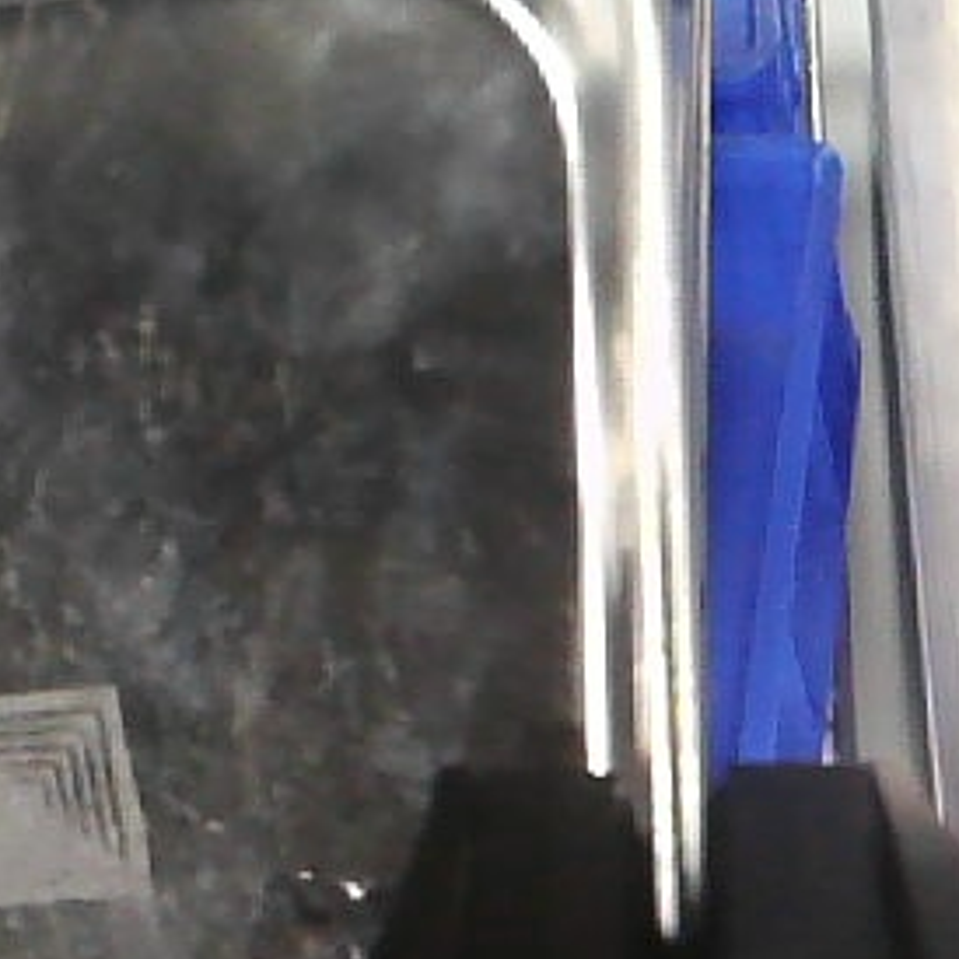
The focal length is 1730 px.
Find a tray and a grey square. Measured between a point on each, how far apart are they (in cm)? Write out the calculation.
Tray: at (89, 404), depth ≈ 16.3 cm
Grey square: at (26, 796), depth ≈ 15.4 cm
Gap in the image plane ≈ 3.5 cm
Depth gap = 16.3 - 15.4 = 0.9 cm
Straight-line distance = √(gap in the image plane² + depth gap²) = √(3.5² + 0.9²) = 3.6 cm
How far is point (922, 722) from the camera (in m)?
0.294
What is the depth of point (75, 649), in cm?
15.9
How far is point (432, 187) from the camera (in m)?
0.166
